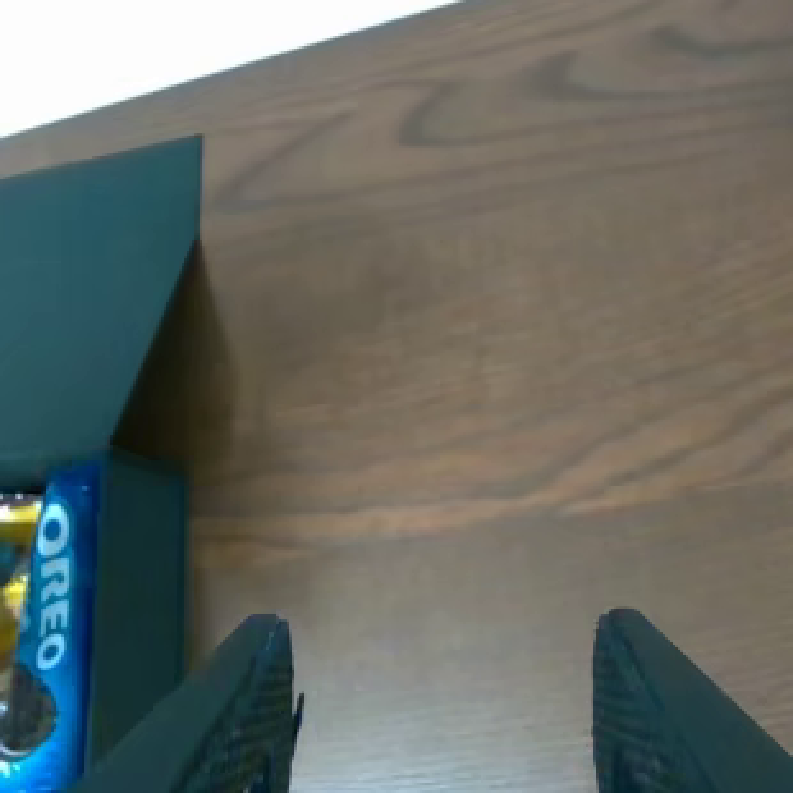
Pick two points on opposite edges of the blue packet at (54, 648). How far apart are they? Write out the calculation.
Physical size ≈ 3.6 cm
Edge pixels: (18, 643), (89, 653)
Size in pixels = √((89 − 18)² + (653 − 643)²) = 72 px
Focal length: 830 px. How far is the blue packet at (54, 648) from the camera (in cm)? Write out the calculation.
Distance from the camera = focal length × physical size ÷ size in pixels = 830 × 3.6 ÷ 72 = 41.5 cm
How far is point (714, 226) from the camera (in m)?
0.47
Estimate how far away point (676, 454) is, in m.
0.44
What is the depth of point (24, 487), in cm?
48.5
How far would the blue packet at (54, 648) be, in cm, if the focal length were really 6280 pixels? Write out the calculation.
Distance from the camera = focal length × physical size ÷ size in pixels = 6280 × 3.6 ÷ 72 = 314.0 cm
